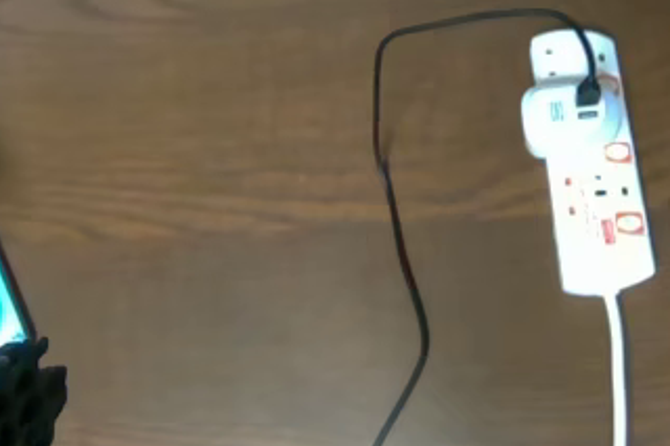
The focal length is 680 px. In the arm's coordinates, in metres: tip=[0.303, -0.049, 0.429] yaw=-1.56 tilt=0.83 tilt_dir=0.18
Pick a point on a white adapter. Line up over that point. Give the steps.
White adapter: at (578, 137)
Going straight down, the gripper lands at: (474, 398)
Offset right in the picture: about 0.087 m
Offset up in the picture: about 0.175 m
Picture right, in the arm's axes = (cos(yaw), sin(yaw)) = (cos(-1.56), sin(-1.56)) = (0.011, -1.000)
Picture up, in the arm's axes = (-sin(yaw), cos(yaw)) = (1.000, 0.011)
Move = offset right * picture right + offset up * picture up = 0.087 * (0.011, -1.000) + 0.175 * (1.000, 0.011) = (0.176, -0.085) m
Goal = tip + move = (0.303, -0.049) + (0.176, -0.085) = (0.479, -0.134) m
Distance to move = sqrt(0.176^2 + (-0.085)^2) = 0.195 m
Already lined up (within 0.02 m)? 0.195 >= 0.02, so no
